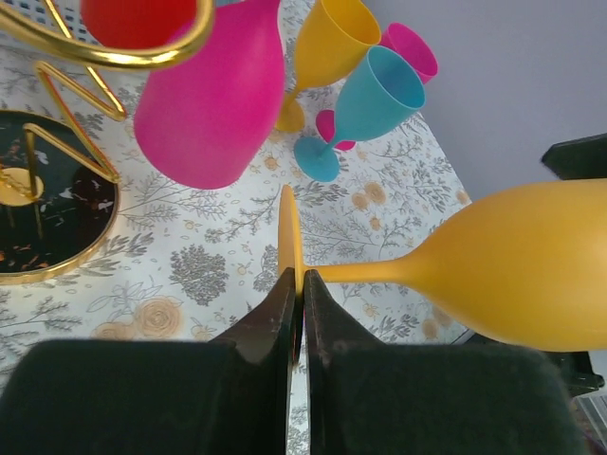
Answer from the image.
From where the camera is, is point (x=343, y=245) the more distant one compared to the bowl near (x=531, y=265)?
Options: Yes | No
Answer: Yes
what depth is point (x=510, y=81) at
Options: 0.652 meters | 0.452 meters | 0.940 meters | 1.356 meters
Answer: 0.652 meters
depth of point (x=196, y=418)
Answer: 0.031 meters
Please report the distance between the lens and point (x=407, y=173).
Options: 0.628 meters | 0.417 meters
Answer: 0.628 meters
